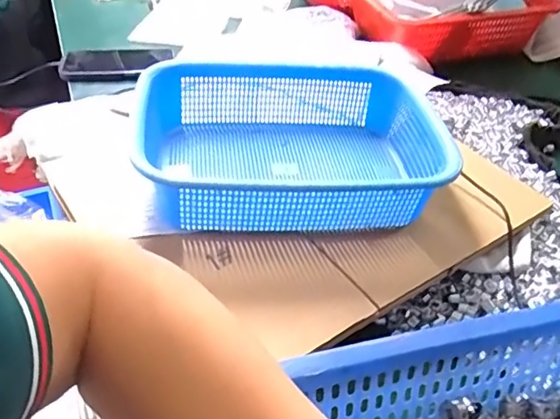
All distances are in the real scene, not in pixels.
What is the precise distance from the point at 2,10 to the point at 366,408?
1214 mm

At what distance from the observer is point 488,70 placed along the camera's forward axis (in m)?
0.912

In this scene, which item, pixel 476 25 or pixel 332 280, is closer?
pixel 332 280

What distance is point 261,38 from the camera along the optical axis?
3.138 ft

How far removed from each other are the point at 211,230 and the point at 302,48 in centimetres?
48.9

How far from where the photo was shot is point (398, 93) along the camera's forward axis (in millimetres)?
561

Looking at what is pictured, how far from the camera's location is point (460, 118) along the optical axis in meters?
0.706

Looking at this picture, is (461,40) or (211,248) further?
(461,40)

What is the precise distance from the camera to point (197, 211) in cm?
44.3

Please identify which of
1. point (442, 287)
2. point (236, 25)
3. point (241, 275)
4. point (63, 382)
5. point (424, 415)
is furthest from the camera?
point (236, 25)

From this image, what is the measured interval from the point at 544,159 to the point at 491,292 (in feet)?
0.797

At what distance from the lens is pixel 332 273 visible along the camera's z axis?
45.3 cm

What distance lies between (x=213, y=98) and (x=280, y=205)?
0.619 feet

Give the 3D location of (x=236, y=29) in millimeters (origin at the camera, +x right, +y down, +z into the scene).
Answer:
(-76, -315, 932)

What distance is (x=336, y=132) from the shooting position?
599mm

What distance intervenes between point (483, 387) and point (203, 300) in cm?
23.4

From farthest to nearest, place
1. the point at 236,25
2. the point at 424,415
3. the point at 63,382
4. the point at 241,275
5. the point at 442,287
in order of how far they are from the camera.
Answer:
1. the point at 236,25
2. the point at 442,287
3. the point at 241,275
4. the point at 424,415
5. the point at 63,382

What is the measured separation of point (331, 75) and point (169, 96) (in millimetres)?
174

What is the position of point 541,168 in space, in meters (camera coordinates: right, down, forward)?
(0.316, -0.050, 0.644)

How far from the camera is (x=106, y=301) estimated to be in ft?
0.830

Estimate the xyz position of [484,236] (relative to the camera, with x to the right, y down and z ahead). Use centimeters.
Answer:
(19.1, 2.5, 49.8)

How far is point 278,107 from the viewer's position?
593 millimetres

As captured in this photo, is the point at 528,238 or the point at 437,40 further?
the point at 437,40
